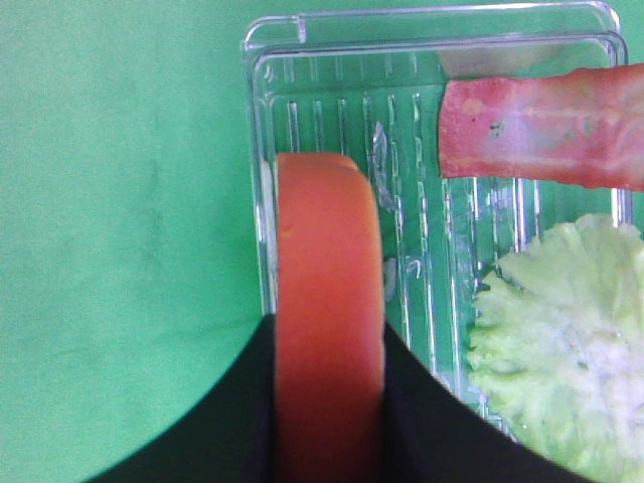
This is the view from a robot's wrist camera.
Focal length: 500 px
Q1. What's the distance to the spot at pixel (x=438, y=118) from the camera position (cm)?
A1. 21.9 cm

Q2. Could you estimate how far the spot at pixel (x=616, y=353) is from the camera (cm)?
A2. 18.7 cm

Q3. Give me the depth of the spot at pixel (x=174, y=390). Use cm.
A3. 21.6 cm

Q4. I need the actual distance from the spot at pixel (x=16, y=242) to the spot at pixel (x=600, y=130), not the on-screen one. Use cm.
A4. 23.3 cm

